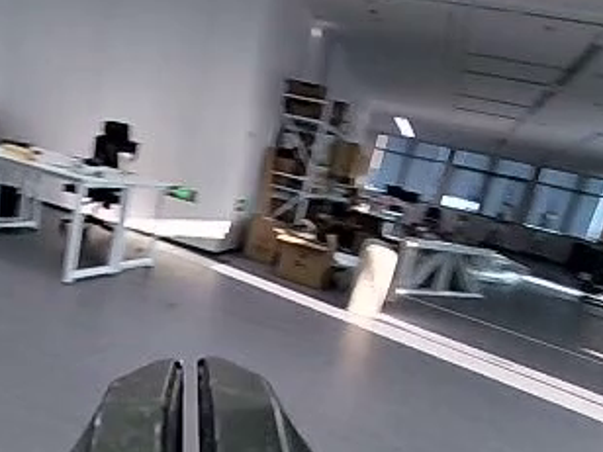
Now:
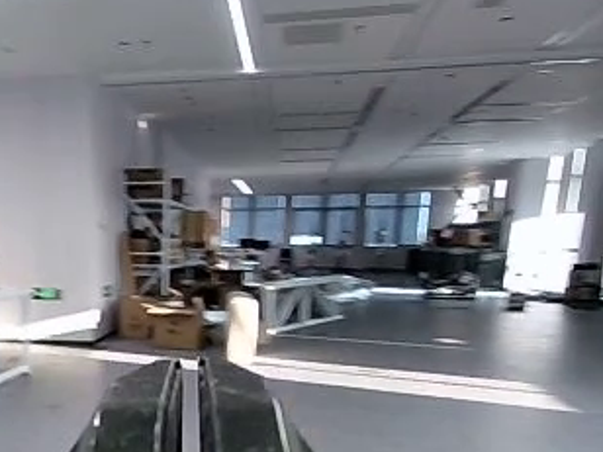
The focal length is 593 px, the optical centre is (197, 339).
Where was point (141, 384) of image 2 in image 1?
on the gripper
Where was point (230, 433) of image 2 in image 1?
on the gripper
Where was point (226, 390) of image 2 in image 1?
on the gripper
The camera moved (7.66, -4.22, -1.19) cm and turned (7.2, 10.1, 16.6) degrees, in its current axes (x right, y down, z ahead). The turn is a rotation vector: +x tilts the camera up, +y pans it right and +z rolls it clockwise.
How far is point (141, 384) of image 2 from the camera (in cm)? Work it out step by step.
In image 1: it moves with the camera, so can't triangulate
Depth ≈ 8.2 cm
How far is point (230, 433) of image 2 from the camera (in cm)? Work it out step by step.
In image 1: it moves with the camera, so can't triangulate
Depth ≈ 7.0 cm
